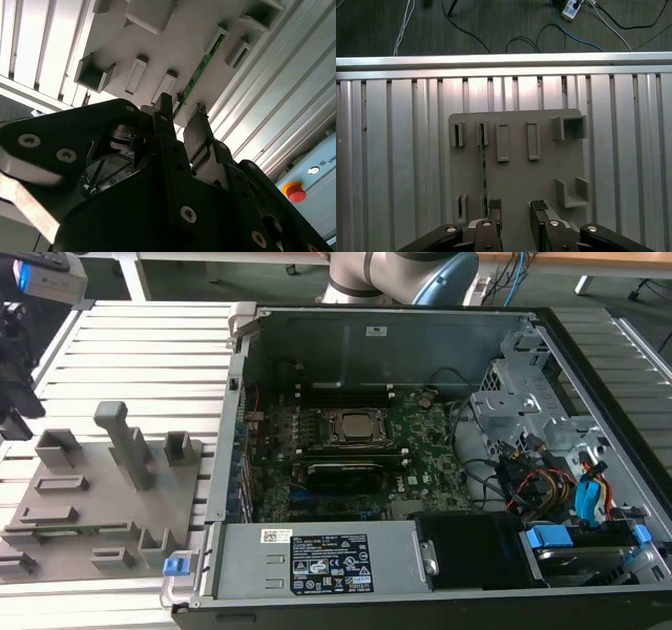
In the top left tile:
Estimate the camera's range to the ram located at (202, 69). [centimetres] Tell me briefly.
Roughly 28.2 centimetres.
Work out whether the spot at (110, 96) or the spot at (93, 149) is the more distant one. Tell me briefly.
The spot at (110, 96) is farther.
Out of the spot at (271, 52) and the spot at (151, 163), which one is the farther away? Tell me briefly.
I'd go with the spot at (271, 52).
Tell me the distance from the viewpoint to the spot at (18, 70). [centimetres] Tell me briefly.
32.2 centimetres from the camera.
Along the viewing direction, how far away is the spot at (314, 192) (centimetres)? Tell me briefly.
Depth: 37.9 centimetres.
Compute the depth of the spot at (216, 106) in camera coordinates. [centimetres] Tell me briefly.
Around 33.9 centimetres.
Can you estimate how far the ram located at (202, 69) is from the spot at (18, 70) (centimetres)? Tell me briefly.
Roughly 28.3 centimetres.
